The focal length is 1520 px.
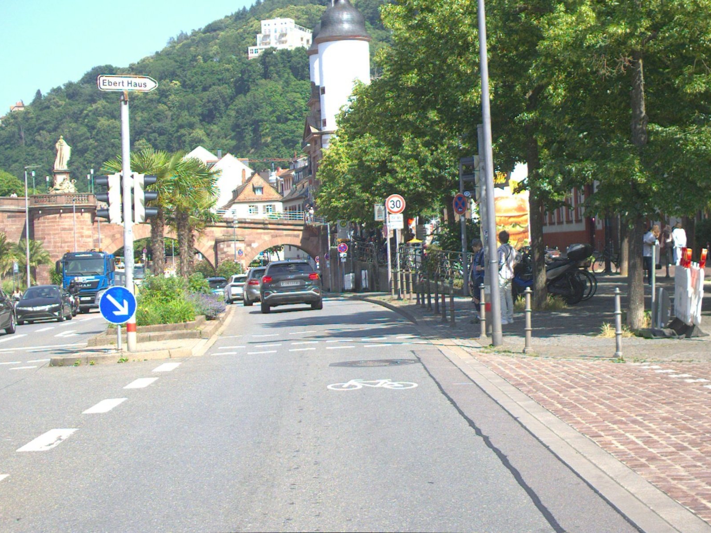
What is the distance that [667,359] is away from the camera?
19477 mm

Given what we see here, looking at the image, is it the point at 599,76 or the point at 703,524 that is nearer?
the point at 703,524

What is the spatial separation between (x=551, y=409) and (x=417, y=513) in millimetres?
5501

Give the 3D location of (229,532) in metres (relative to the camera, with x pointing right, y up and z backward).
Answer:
(-0.68, -1.43, -8.22)

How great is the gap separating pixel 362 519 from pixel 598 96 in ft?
54.5

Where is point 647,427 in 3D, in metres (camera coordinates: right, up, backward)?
(2.34, -1.28, -12.23)

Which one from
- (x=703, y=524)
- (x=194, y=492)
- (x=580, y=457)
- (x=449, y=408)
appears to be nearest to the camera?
(x=703, y=524)

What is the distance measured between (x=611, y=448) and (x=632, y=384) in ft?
17.3

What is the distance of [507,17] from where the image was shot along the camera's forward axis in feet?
80.0

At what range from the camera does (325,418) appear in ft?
45.5

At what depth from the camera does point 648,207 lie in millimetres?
23668

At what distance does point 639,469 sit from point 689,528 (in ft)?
6.83

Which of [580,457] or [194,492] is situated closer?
[194,492]

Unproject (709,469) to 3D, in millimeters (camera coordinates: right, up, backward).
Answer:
(2297, -1310, -9927)

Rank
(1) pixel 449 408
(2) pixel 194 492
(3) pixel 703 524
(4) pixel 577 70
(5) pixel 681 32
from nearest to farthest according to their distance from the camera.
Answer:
(3) pixel 703 524
(2) pixel 194 492
(1) pixel 449 408
(5) pixel 681 32
(4) pixel 577 70

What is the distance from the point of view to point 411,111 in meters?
31.1

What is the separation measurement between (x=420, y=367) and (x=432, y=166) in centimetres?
3368

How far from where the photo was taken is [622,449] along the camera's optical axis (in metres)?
11.0

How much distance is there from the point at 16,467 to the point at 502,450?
3.57 metres

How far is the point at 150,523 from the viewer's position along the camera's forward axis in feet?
28.4

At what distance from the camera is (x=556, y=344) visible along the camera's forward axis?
76.4ft

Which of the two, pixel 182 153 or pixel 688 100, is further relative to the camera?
pixel 182 153

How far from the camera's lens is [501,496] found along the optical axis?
9.25 metres
